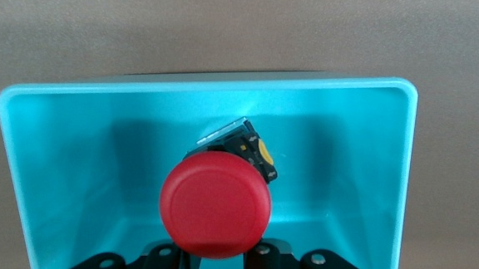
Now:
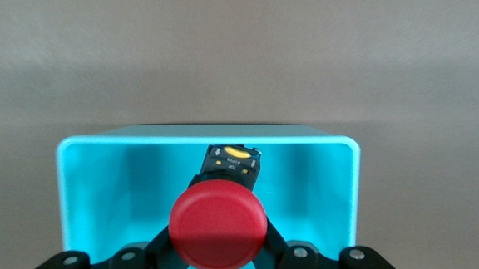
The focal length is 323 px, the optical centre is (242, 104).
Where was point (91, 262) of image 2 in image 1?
on the gripper
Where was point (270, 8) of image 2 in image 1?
out of view
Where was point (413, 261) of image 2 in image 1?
[456, 220]
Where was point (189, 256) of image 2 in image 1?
moved
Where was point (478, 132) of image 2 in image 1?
out of view
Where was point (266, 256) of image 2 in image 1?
on the gripper
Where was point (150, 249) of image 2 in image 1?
on the gripper
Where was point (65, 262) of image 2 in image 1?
on the gripper
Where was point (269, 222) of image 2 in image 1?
on the gripper
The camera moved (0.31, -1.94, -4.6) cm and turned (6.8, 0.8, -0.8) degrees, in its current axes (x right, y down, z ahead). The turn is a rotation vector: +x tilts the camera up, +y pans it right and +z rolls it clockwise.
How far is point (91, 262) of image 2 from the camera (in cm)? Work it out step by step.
Match in image 1: it moves with the camera, so can't triangulate
Depth ≈ 10.7 cm
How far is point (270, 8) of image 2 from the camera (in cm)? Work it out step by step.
Match in image 1: out of view, so can't triangulate
Depth ≈ 21.7 cm
